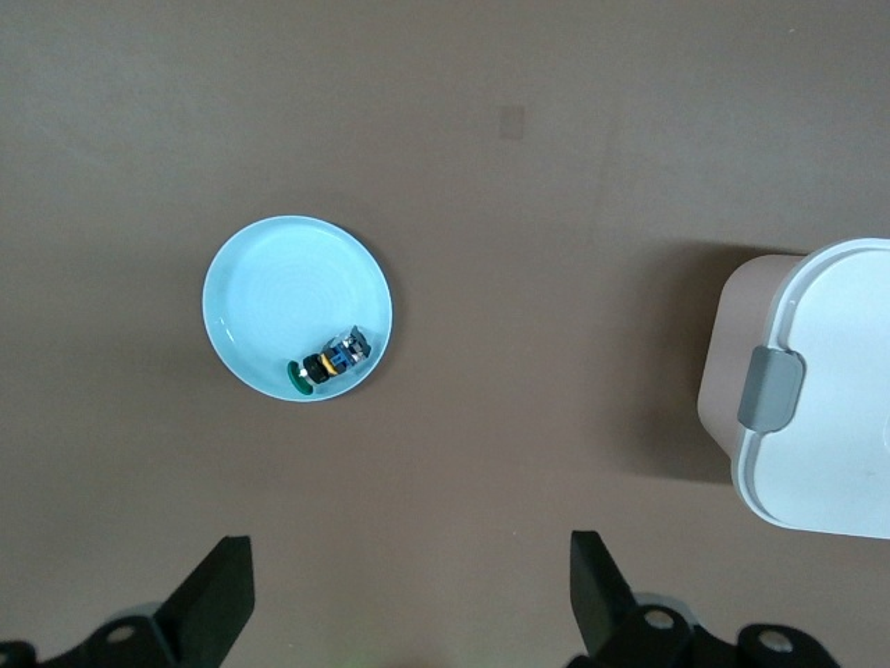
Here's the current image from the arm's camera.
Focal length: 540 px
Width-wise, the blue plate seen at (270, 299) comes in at 7.4 inches.
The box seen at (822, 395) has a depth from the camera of 16.3 inches.
